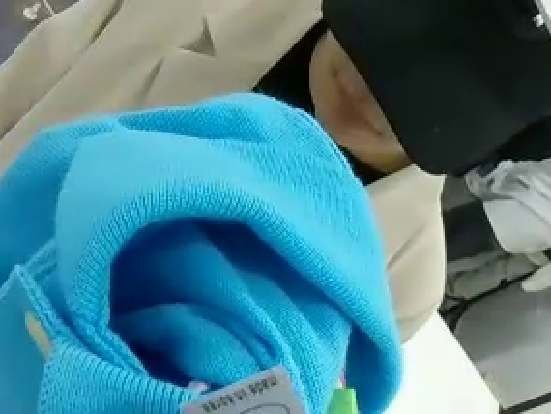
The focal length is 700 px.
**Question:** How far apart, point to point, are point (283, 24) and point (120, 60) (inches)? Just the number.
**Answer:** 5.3

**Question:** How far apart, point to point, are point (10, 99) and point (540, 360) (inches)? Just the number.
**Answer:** 99.4

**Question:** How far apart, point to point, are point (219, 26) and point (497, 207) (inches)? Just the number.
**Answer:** 84.4

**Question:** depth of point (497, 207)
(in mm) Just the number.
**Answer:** 2503

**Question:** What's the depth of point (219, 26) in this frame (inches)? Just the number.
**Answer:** 21.4

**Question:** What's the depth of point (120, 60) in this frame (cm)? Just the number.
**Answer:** 56.0

